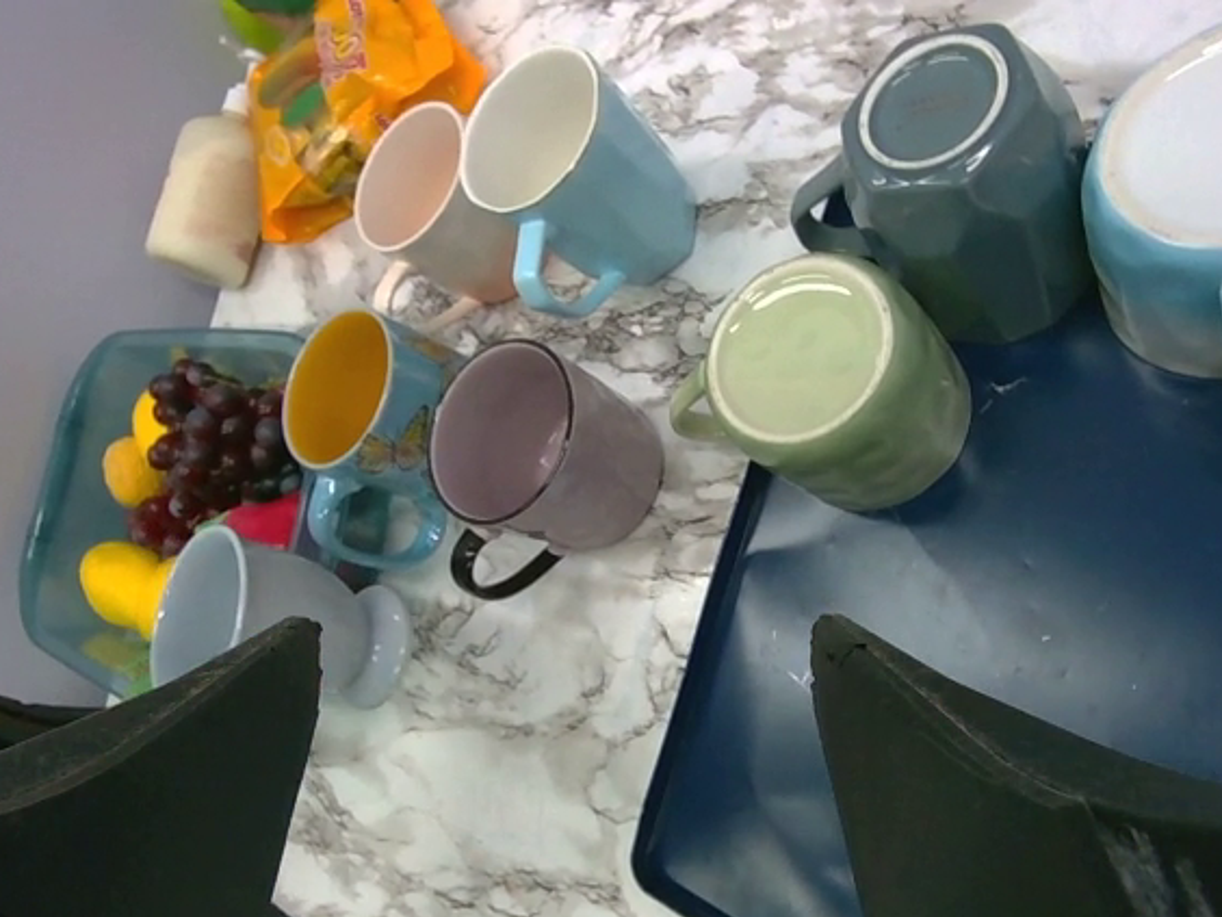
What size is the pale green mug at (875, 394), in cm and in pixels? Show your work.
Actual size ~ 11.3 cm
Edge pixels: (719, 322), (965, 436)
Apparent size = sqrt((965 - 719)**2 + (436 - 322)**2) = 271 px
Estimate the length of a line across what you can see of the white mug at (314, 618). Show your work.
Actual size ~ 13.3 cm
Edge pixels: (160, 601), (407, 629)
Apparent size = sqrt((407 - 160)**2 + (629 - 601)**2) = 249 px
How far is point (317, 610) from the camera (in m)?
0.40
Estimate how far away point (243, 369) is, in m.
0.58
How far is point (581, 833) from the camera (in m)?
0.43
